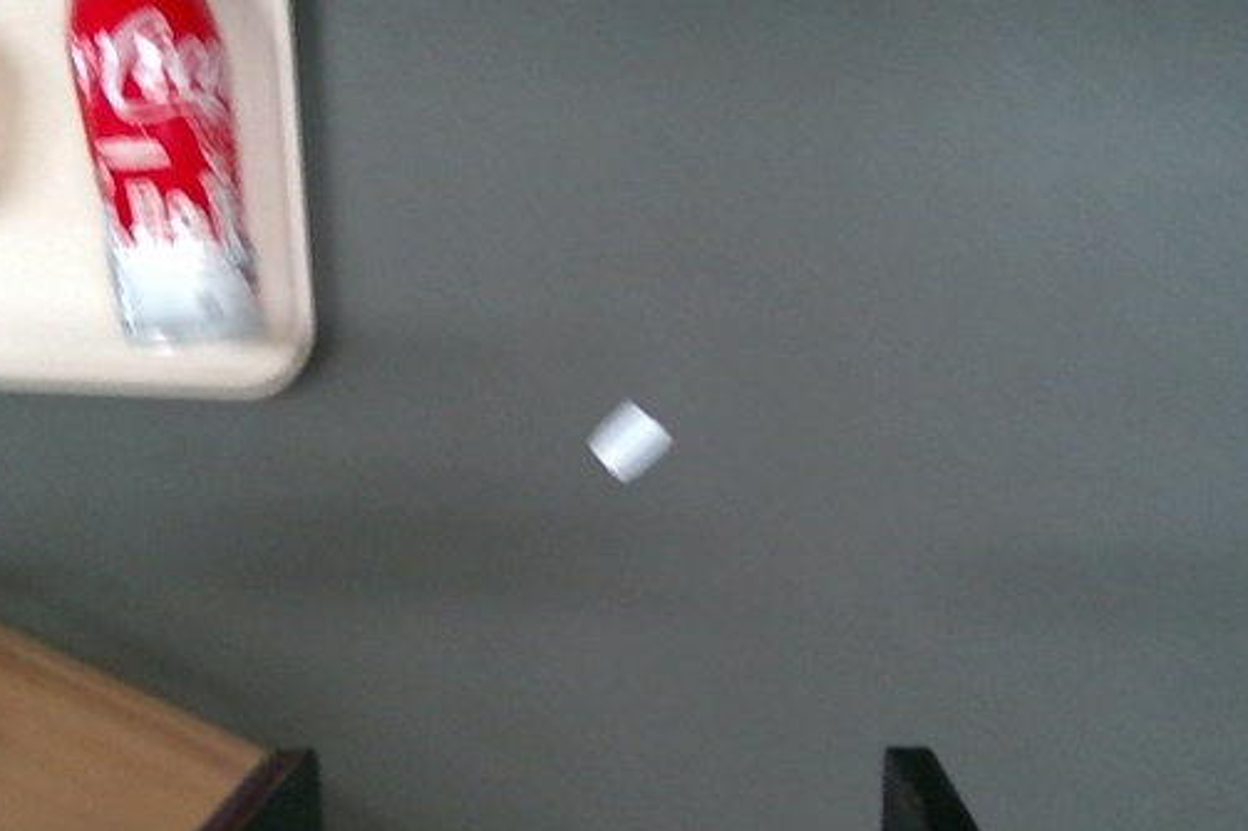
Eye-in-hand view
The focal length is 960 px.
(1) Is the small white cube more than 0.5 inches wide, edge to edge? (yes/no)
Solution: yes
